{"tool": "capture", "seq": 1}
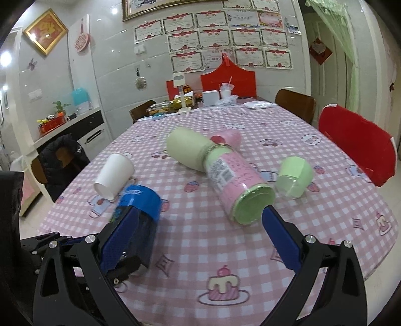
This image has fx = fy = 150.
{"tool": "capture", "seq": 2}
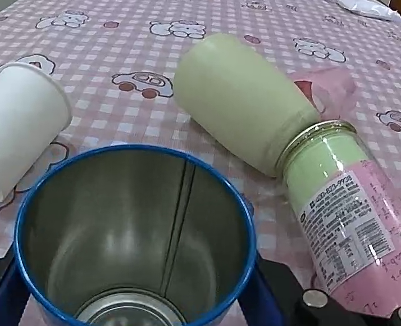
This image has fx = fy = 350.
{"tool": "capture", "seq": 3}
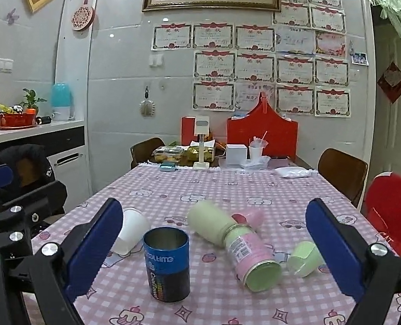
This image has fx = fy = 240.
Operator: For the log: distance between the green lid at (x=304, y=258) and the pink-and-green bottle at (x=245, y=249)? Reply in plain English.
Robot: I get 0.11 m.
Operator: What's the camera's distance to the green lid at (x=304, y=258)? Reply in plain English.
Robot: The camera is 0.35 m from the green lid at (x=304, y=258).
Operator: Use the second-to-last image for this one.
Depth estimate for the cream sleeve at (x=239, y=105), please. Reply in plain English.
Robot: The camera is 0.24 m from the cream sleeve at (x=239, y=105).
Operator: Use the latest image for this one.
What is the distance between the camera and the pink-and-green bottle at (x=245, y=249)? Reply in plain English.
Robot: Roughly 0.38 m from the viewpoint.
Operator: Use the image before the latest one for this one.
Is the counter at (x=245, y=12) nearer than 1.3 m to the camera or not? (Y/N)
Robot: Y
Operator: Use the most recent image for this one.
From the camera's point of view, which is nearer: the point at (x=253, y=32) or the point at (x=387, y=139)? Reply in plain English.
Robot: The point at (x=253, y=32) is nearer.
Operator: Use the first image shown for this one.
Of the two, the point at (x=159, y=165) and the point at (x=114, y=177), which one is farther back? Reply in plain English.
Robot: That would be the point at (x=159, y=165).
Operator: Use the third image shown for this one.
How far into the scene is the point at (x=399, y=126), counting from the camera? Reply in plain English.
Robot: Depth: 1.72 m.
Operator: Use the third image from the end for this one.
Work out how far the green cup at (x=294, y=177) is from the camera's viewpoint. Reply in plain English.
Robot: The depth is 0.19 m.
